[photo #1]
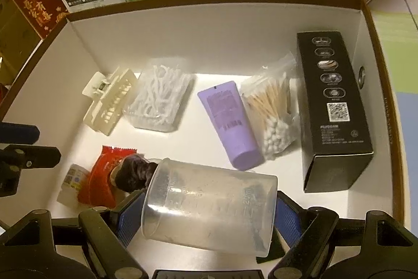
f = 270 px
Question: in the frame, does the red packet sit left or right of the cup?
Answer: left

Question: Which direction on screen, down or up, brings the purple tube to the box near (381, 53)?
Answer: up

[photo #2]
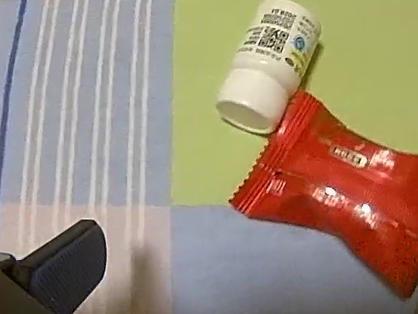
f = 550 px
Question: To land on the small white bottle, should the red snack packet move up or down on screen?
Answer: up

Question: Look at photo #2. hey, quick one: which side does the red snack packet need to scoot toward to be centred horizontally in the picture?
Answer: left

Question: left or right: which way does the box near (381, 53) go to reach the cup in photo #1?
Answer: left

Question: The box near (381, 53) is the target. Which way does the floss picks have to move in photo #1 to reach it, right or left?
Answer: right

